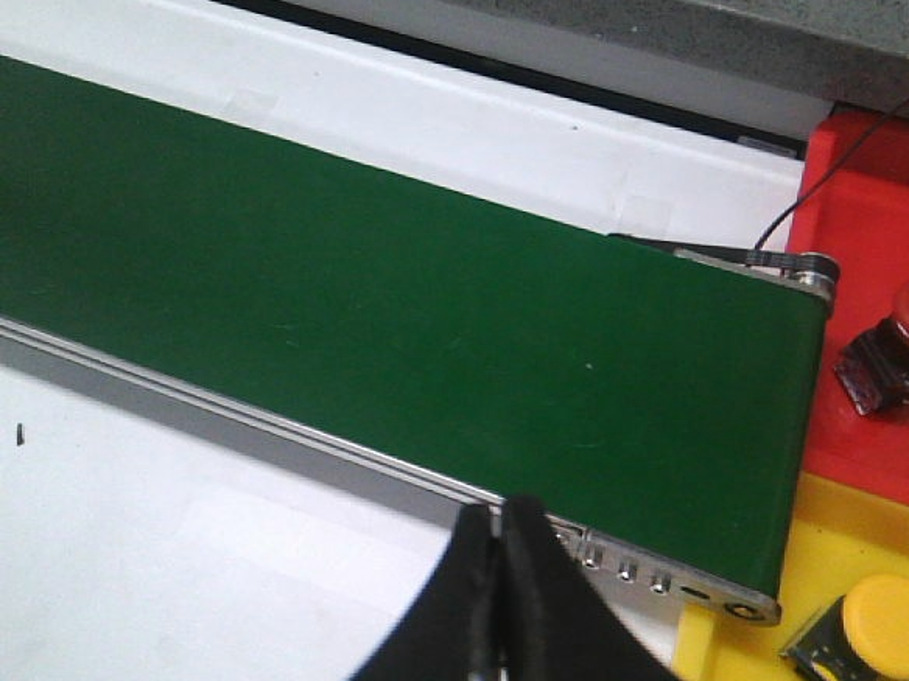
### What move in the plane at right angles to the fingers makes the tool tip face the yellow-capped button @ x=897, y=633 head-on?
right 5.6 inches and down 4.9 inches

### sideways offset the yellow tray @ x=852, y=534 vs gripper
right 6.7 inches

### Along the gripper's forward direction, how far do the fingertips have left to the yellow-capped button @ x=897, y=633?
5.2 inches

### Give the along-axis distance from the fingertip plane to the yellow tray.
8.8 inches

